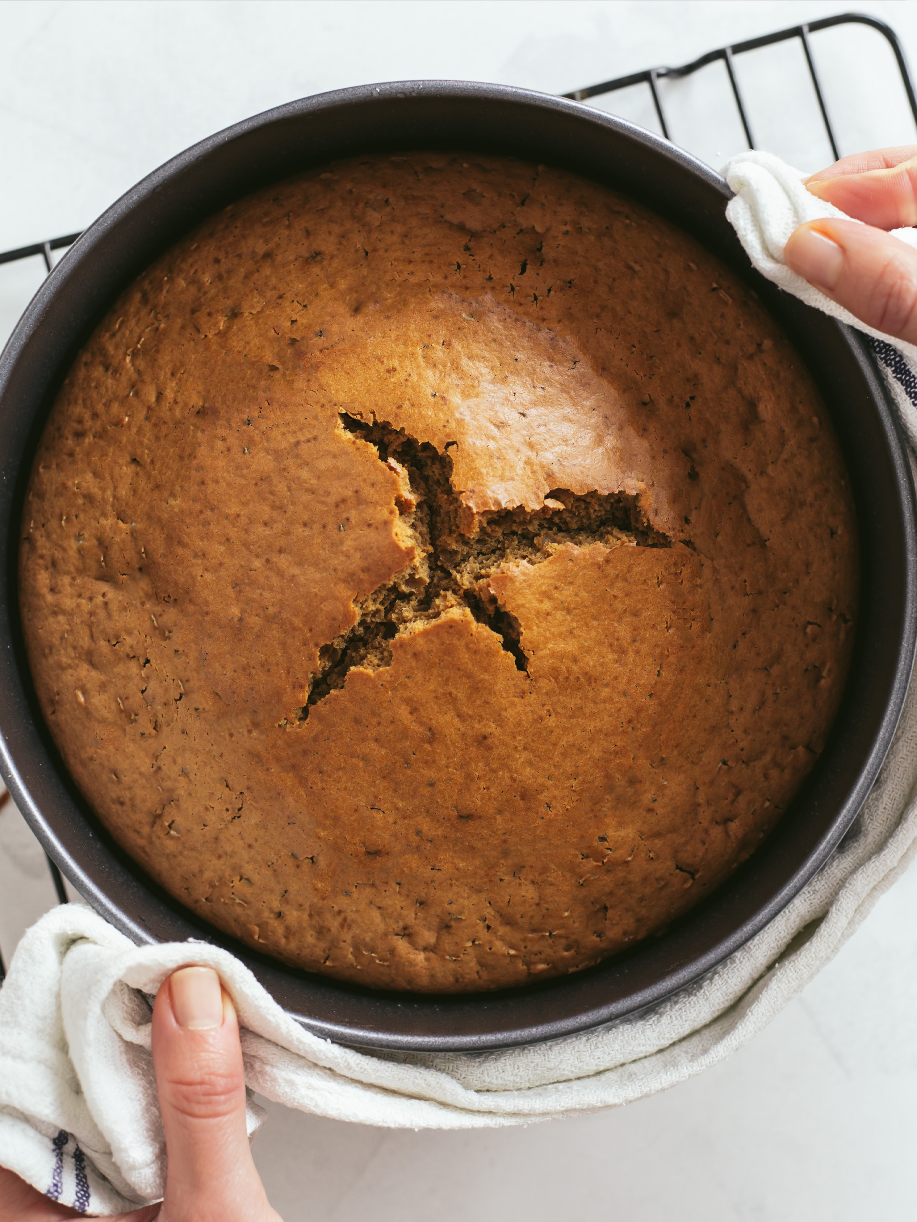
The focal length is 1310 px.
- Tell me the width of the cracked cake crust in the real world. Report lengths in inches. A rough figure will do. Digits only.
= 8
- The cracked cake crust is how far from the camera? Report lengths in inches. A rough figure will do. Digits only.
= 13
